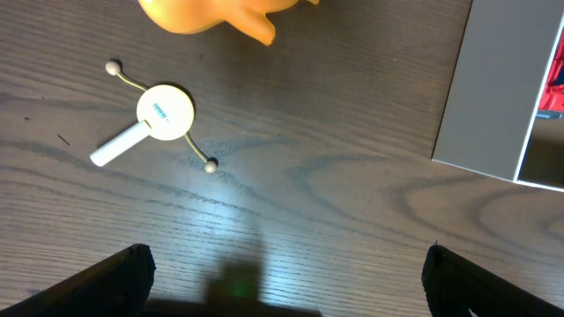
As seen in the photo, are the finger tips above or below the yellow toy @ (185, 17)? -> Below.
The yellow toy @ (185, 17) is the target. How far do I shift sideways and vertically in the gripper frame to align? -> Left 0.072 m; up 0.074 m.
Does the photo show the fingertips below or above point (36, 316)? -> Above.
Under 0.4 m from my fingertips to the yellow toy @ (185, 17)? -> Yes.
